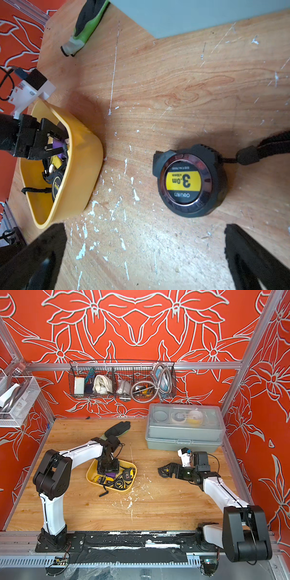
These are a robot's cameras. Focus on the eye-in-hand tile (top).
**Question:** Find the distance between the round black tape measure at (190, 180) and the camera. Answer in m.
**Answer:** In this image, the depth of the round black tape measure at (190, 180) is roughly 0.138m.

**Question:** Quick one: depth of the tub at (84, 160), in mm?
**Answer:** The tub at (84, 160) appears at a camera distance of 244mm.

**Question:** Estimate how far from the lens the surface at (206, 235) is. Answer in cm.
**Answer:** Seen from the camera, the surface at (206, 235) lies at a depth of 15.7cm.

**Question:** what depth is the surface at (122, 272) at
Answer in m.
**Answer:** The surface at (122, 272) is at a depth of 0.220m.

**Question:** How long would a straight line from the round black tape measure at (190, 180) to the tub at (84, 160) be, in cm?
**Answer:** Taking depth into account, the round black tape measure at (190, 180) and the tub at (84, 160) are 16.8cm apart.

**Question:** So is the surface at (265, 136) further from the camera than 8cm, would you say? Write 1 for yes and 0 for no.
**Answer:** 1

